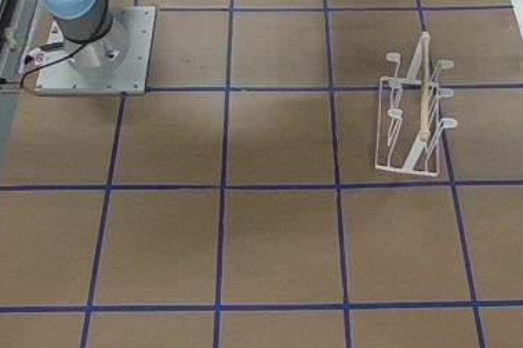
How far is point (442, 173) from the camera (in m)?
1.073
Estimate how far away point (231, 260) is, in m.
0.987
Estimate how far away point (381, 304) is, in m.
0.947
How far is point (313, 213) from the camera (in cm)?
103.4
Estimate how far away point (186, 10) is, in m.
1.300
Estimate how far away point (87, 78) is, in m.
1.182
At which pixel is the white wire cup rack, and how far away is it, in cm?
(407, 105), 115.2 cm
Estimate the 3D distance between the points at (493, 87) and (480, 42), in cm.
13.1
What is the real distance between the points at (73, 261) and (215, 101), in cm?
44.1
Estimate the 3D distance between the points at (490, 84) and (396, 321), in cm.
58.1
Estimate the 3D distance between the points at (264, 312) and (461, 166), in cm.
50.7
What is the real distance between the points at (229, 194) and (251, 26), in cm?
44.0
